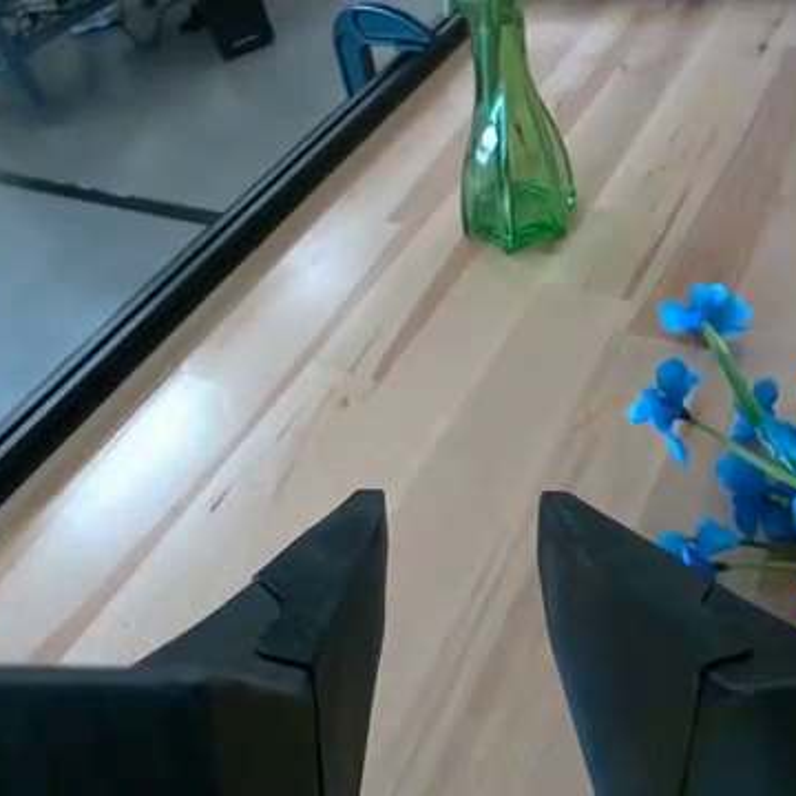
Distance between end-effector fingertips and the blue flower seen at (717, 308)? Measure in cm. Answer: 24.3 cm
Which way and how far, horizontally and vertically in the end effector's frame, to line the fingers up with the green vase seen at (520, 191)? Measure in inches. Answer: right 2.0 in, up 1.3 in
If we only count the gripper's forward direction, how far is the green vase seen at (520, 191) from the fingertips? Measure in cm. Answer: 30.0 cm
